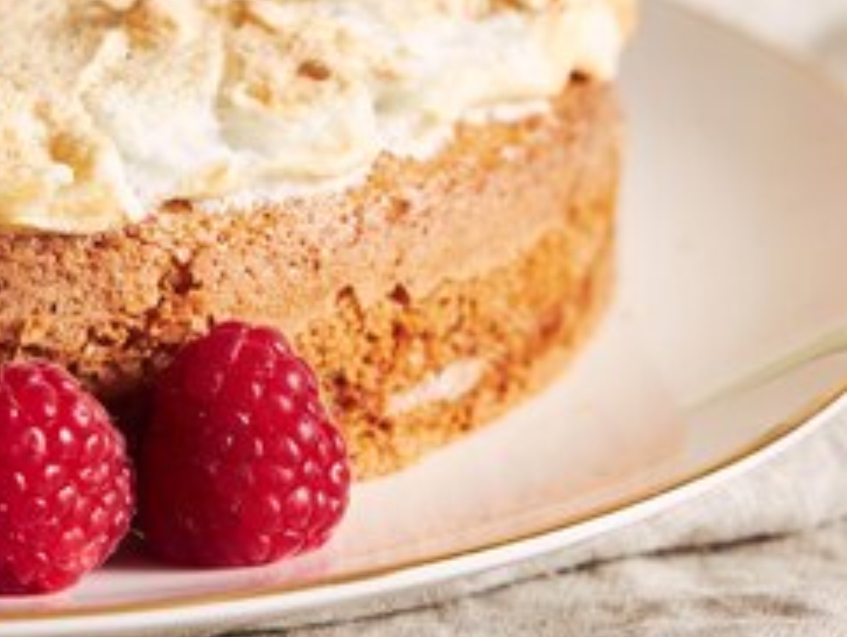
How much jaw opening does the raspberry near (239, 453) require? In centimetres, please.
2.0cm

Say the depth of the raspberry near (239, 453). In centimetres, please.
44.0cm

